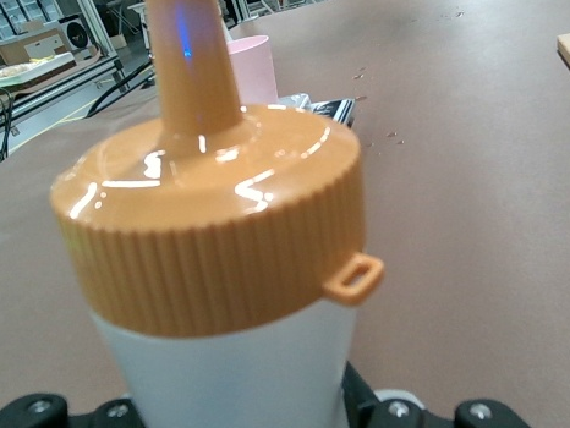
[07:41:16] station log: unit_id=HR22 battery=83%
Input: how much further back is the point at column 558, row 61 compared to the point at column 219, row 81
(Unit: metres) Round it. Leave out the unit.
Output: 0.47
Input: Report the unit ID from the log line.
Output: HR22
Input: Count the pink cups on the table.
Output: One
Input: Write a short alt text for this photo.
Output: Close-up of an orange-capped bottle on a brown table
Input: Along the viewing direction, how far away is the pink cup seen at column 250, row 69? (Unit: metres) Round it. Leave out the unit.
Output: 0.49
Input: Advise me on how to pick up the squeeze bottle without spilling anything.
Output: Keep it upright and grip gently
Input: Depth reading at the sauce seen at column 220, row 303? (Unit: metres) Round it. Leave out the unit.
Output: 0.07
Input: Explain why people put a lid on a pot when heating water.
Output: A lid traps heat and steam, so the water boils faster and uses less energy.
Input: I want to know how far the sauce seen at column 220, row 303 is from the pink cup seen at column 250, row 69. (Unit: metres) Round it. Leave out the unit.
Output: 0.45
